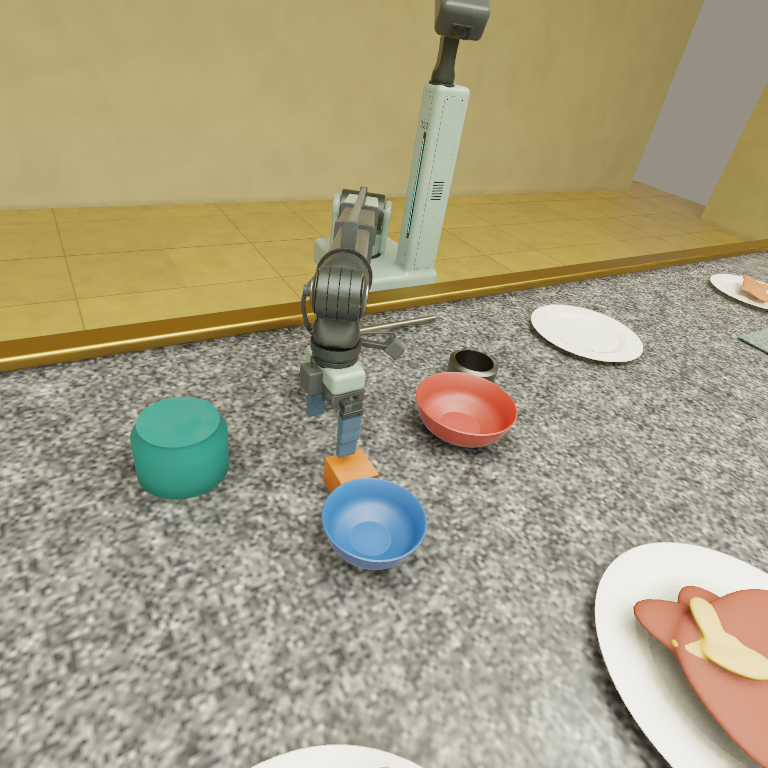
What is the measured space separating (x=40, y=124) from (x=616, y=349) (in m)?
4.07

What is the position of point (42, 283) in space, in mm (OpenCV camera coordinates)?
(-1945, -572, 2962)

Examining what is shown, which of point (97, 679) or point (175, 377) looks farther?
point (175, 377)

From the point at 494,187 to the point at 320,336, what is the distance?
587.1 centimetres

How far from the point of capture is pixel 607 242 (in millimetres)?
5099

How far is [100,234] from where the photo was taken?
3.61m

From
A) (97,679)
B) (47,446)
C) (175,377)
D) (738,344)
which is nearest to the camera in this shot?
(97,679)

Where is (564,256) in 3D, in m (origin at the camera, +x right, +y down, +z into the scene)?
(1.592, -1.124, 4.587)

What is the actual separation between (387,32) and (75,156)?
2692 mm

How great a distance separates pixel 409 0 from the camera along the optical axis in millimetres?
4335

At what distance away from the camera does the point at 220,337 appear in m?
1.07

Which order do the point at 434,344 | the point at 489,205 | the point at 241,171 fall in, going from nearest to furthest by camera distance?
the point at 434,344
the point at 241,171
the point at 489,205

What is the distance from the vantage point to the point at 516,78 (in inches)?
208.27

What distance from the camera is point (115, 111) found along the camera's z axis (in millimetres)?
3731

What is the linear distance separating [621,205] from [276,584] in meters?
6.98

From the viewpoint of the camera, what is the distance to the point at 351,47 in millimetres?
4309

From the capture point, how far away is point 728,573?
734 mm

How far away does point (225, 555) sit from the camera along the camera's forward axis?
0.67 m

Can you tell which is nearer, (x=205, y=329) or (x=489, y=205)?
(x=205, y=329)

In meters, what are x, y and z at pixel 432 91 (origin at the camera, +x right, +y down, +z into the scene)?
(0.125, -0.753, 1.339)

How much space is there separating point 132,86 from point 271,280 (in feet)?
5.94

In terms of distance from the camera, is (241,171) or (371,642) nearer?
(371,642)

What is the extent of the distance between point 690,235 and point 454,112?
5.49 metres
